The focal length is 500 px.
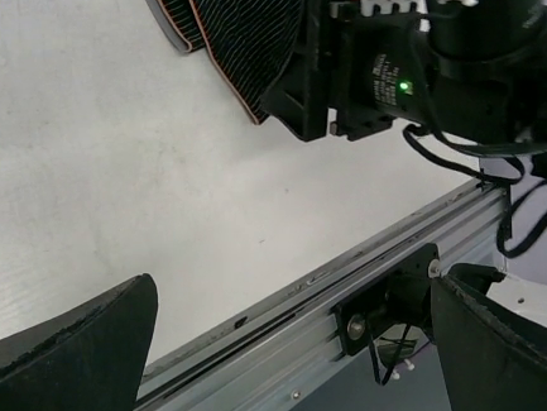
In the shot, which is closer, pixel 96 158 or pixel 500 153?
pixel 500 153

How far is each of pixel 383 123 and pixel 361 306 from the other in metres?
0.278

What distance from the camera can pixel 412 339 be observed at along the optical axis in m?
0.627

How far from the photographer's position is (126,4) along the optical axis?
394 mm

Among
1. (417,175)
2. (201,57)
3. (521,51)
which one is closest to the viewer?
(521,51)

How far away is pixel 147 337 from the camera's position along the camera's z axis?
0.471 feet

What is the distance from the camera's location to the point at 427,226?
0.664 meters

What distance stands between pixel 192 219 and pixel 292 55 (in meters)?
0.166

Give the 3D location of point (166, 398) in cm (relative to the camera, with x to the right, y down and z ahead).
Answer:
(-9.3, 16.9, 43.3)

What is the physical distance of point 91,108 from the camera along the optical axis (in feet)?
1.252

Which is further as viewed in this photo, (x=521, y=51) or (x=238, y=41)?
(x=238, y=41)

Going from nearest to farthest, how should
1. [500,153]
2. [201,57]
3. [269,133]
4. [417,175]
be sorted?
[500,153] < [201,57] < [269,133] < [417,175]

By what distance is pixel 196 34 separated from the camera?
0.417m

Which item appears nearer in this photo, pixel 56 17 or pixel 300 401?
pixel 56 17

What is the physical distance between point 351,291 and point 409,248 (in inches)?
4.64

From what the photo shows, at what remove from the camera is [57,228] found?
370mm

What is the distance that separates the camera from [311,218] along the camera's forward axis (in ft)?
1.726

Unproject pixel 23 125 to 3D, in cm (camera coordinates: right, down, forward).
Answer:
(-17.0, -5.4, 35.3)

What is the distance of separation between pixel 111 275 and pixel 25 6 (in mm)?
197

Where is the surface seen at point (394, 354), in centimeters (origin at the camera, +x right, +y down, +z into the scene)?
(15.5, 19.0, 61.6)

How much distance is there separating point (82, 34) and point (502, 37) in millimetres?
289

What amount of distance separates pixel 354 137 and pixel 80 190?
205mm

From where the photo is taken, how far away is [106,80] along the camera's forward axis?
1.270ft
